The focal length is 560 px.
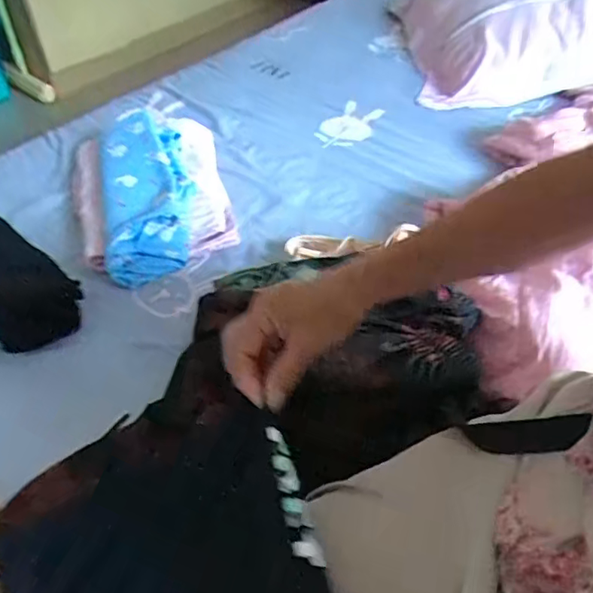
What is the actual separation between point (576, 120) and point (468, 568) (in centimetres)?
70.0

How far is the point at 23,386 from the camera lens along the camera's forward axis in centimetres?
61.5

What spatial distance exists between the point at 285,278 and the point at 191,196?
20.9 centimetres

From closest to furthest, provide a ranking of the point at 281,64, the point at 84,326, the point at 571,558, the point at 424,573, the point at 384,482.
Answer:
the point at 571,558
the point at 424,573
the point at 384,482
the point at 84,326
the point at 281,64

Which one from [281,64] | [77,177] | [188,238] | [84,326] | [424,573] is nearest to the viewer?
[424,573]

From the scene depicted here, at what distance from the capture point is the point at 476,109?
994 mm

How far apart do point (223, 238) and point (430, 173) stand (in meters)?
0.337

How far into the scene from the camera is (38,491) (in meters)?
0.527

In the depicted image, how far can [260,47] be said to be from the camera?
1147mm

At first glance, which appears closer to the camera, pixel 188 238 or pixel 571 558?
pixel 571 558

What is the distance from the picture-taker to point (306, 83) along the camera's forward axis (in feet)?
3.673

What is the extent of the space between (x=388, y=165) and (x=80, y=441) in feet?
1.926

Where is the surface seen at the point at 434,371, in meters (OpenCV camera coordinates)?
(0.135, 0.073, 0.550)

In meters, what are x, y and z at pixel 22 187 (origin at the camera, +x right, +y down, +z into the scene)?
(-0.417, -0.166, 0.854)

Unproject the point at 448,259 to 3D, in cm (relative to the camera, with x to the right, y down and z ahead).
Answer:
(11.6, -2.8, 42.9)

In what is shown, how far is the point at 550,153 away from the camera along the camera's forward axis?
828mm

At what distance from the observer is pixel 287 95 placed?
1.007 m

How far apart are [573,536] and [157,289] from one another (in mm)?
526

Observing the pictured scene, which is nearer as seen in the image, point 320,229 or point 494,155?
point 320,229

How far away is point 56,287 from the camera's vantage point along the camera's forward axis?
644mm

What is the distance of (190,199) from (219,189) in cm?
8.3

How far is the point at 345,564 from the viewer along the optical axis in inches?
15.72

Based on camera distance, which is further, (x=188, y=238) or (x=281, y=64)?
(x=281, y=64)
